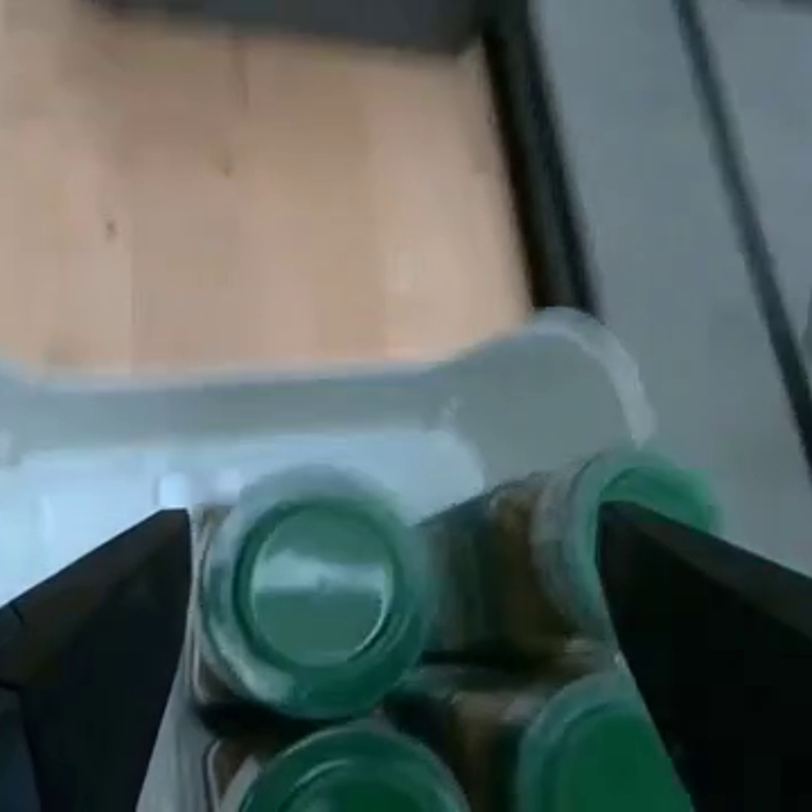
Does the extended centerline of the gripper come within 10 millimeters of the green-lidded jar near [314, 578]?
No
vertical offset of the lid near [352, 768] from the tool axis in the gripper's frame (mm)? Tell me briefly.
Should be 49 millimeters down.
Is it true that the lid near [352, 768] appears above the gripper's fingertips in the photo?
No.
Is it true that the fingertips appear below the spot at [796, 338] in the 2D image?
Yes.
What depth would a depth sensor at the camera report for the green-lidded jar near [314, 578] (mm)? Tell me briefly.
137 millimeters from the camera.
